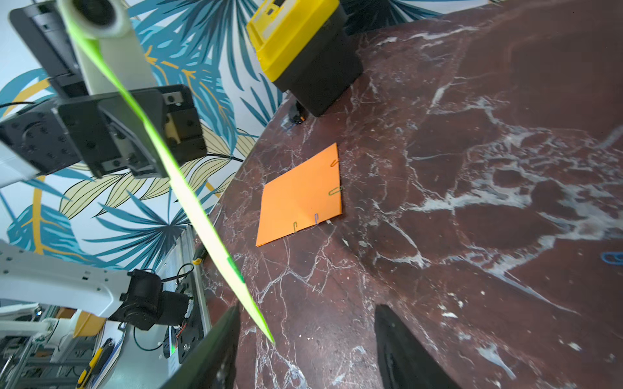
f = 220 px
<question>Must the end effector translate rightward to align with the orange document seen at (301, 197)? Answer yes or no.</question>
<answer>No.</answer>
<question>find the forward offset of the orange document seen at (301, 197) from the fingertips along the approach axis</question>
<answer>Around 31.5 centimeters to go.</answer>
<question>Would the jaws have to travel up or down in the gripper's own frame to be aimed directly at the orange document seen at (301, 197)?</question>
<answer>Move the gripper down.</answer>
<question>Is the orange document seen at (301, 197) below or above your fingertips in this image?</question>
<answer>The orange document seen at (301, 197) appears above the fingertips in the image.</answer>
